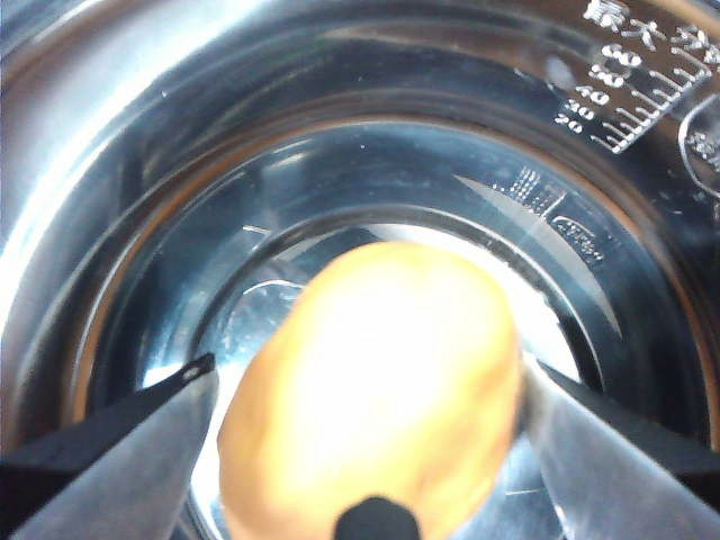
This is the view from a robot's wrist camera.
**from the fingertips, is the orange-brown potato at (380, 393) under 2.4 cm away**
nope

